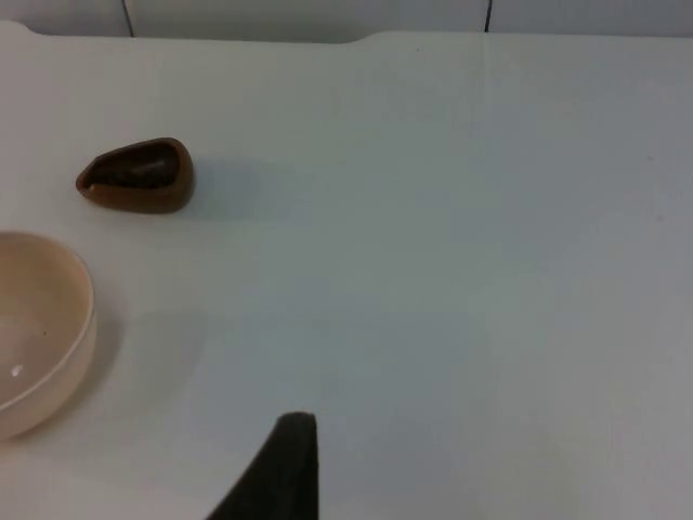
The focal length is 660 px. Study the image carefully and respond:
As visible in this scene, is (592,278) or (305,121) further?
(305,121)

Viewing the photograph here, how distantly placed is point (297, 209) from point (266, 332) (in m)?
0.126

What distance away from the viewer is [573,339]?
45.5 cm

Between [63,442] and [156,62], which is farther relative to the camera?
[156,62]

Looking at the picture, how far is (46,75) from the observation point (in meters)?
0.686

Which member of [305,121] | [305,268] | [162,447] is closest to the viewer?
[162,447]

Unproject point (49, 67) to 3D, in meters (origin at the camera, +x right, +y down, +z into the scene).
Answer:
(-0.309, -0.221, 0.695)

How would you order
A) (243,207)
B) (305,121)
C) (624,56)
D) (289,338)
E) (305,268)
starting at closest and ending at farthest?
(289,338)
(305,268)
(243,207)
(305,121)
(624,56)

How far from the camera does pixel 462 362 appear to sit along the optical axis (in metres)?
0.445

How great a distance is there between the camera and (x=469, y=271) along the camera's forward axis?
1.635 ft

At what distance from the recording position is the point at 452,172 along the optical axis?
57.2cm

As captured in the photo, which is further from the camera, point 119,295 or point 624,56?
point 624,56

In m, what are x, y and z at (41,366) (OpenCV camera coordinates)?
(-0.206, 0.060, 0.452)

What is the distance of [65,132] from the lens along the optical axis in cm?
62.3

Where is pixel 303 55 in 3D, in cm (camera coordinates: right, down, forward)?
(-4.4, -23.6, 70.0)

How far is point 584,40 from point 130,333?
549 millimetres

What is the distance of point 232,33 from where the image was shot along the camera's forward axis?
744mm

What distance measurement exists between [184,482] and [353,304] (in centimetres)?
16.7

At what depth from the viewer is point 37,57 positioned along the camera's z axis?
0.708 m

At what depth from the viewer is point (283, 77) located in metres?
0.674

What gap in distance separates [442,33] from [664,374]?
44.9 cm

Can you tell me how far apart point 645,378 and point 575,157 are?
0.226 metres

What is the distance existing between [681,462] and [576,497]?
0.229ft
